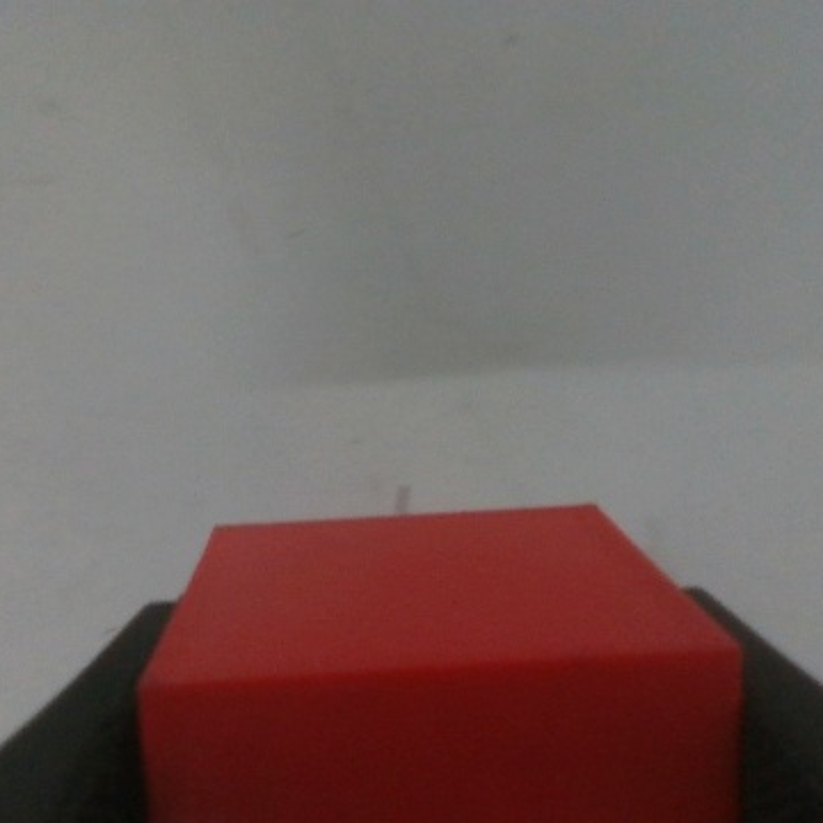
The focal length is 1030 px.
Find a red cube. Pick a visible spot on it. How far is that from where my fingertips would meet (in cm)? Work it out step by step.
Where the fingertips would meet: pixel (439, 665), depth ≈ 11.9 cm
Red cube: pixel (433, 666), depth ≈ 10.2 cm
Ahead = object depth − fingertip depth = 10.2 − 11.9 = -1.7 cm
Right of the fingertips ≈ -0.1 cm
Down from the fingertips ≈ -0.4 cm
Straight-line distance = √(ahead² + right² + down²) = √((-1.7)² + (-0.1)² + (-0.4)²) = 1.7 cm
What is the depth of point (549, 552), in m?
0.144
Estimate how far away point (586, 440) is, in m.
0.194
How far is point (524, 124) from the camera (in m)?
0.186
